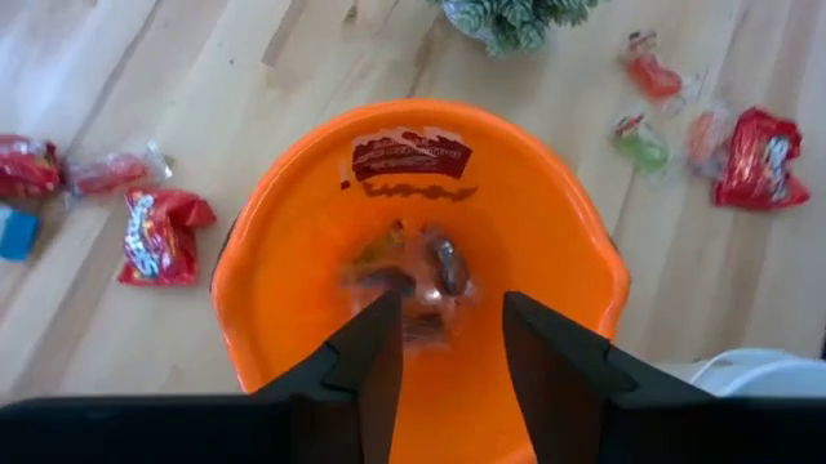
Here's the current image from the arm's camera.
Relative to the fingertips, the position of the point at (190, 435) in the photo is lower.
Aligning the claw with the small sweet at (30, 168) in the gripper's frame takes 26.3 cm to the left and 0.5 cm up.
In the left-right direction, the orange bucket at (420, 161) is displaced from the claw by 0.9 cm to the left.
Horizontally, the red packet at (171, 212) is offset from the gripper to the left.
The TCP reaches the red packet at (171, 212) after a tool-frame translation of 17.2 cm to the left, 2.3 cm down and 16.5 cm forward.
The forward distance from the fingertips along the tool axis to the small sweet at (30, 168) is 17.1 cm.
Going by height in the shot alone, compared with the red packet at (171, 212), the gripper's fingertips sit lower.
